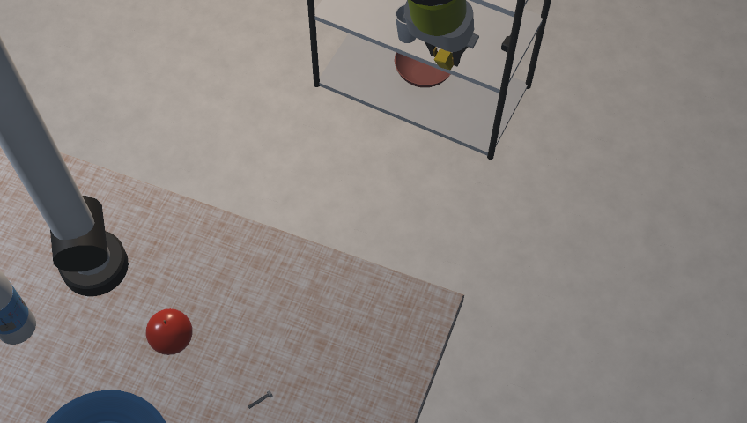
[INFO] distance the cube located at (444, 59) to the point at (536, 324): 1.29m
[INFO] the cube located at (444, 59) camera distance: 1.31m
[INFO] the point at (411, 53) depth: 2.51m
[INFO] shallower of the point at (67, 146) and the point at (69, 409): the point at (69, 409)
